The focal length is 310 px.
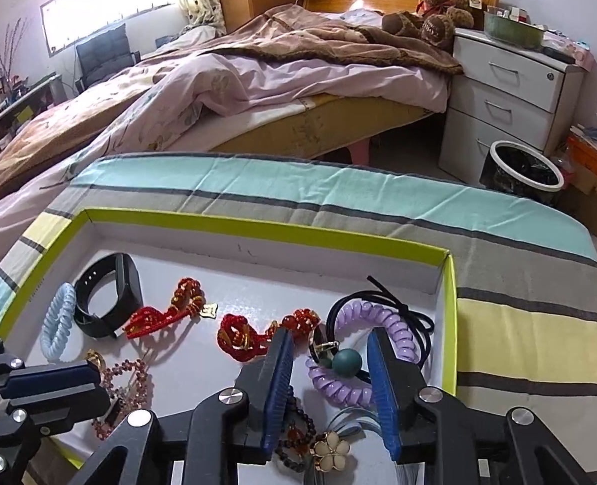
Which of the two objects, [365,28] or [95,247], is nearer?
[95,247]

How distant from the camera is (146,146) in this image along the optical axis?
1.856 ft

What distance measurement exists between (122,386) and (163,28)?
2.919 meters

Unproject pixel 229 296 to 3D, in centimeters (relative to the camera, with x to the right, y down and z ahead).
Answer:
(-4.0, 3.0, 17.3)

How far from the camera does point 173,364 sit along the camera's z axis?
14.5 cm

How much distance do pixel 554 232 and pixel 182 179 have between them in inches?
12.63

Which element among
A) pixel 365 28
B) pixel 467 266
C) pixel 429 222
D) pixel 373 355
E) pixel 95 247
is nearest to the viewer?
pixel 373 355

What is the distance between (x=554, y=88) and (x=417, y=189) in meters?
0.814

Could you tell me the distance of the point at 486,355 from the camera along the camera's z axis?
0.127m

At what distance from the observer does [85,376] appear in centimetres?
11.1

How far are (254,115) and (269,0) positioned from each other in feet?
5.663

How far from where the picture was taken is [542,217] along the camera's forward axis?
184 mm

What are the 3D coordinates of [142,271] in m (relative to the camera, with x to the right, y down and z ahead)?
(-0.110, 0.019, 0.197)

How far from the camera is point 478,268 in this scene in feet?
0.539

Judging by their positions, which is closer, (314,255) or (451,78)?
(314,255)

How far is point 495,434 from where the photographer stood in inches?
2.16

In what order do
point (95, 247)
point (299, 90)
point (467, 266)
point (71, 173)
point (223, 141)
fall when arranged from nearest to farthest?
point (467, 266) → point (95, 247) → point (71, 173) → point (223, 141) → point (299, 90)

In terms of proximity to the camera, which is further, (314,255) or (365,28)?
(365,28)

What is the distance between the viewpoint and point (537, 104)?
637 millimetres

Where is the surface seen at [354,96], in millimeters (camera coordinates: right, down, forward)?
(146, -404, 770)

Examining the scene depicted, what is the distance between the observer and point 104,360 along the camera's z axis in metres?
0.147

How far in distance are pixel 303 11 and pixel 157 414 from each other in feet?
6.756

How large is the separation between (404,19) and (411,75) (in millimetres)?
369
